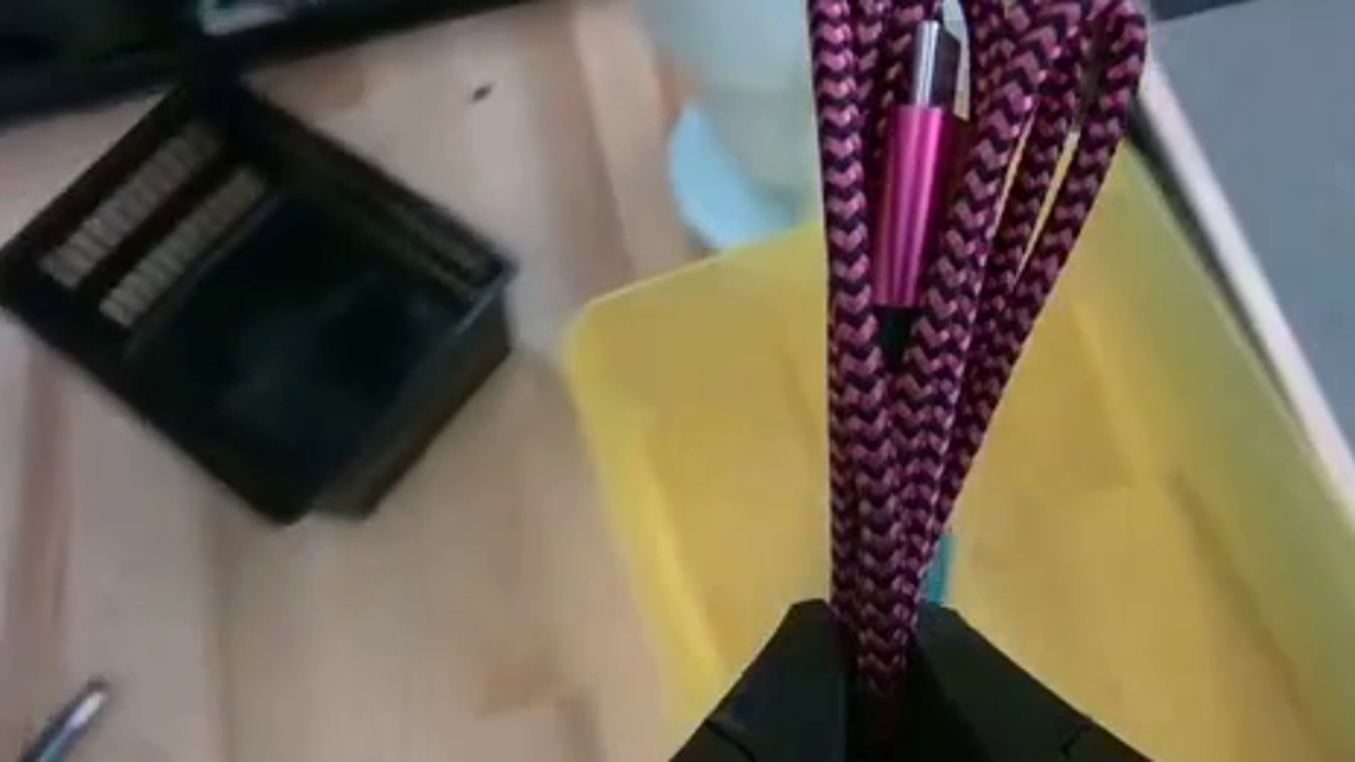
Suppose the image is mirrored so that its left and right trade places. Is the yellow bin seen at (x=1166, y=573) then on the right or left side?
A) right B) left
B)
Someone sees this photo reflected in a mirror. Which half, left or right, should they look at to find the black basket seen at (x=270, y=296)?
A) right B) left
A)
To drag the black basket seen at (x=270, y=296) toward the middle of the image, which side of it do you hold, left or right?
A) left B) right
B)
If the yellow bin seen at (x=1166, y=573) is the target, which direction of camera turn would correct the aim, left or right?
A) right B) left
A)
